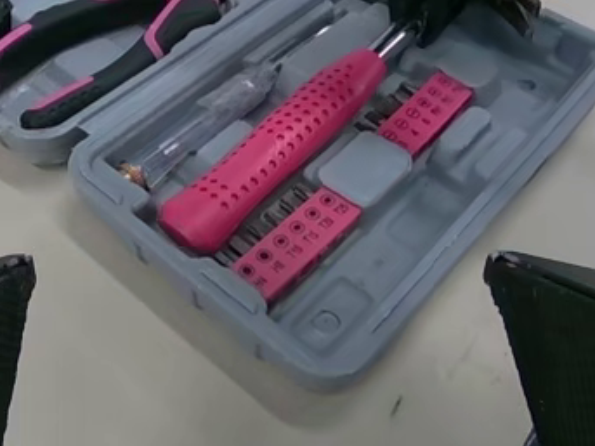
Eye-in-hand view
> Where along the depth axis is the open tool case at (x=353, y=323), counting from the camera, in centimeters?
Approximately 20.7 cm.
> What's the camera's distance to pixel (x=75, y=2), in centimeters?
27.5 cm, roughly.
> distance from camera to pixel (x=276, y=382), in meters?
0.198 m or so.
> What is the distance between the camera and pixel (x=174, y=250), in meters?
I'd estimate 0.204 m.
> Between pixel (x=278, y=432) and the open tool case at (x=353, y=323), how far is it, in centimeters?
Around 3.9 cm, point to point.
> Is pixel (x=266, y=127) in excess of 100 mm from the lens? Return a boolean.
true
